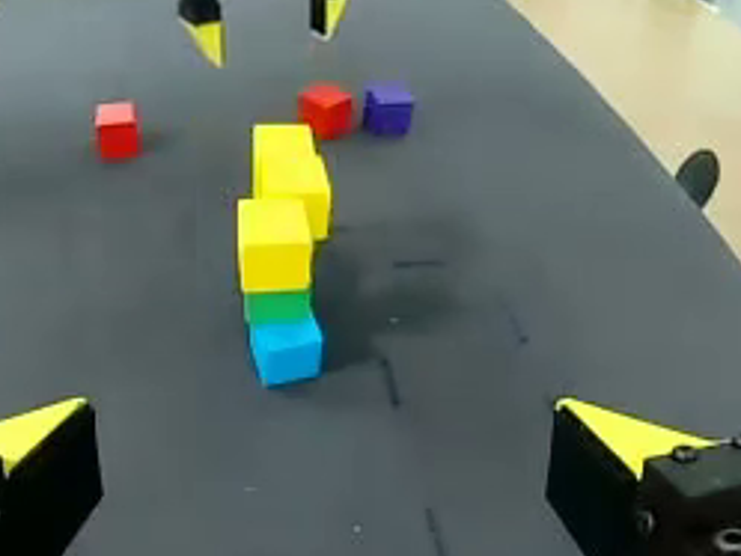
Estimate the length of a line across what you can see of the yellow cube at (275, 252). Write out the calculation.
Actual size: about 4.0 cm
Opposite edges: (275, 200), (275, 289)
Size in the image = 289 - 200 = 89 px
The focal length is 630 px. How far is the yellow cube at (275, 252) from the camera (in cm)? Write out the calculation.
Distance from the camera = focal length * actual size / size in the image = 630 * 4.0 / 89 = 28.3 cm
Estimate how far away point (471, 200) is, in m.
0.448
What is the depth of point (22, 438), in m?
0.082
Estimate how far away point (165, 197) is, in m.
0.417
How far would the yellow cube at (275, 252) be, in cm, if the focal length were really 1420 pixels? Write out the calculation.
Distance from the camera = focal length * actual size / size in the image = 1420 * 4.0 / 89 = 63.8 cm
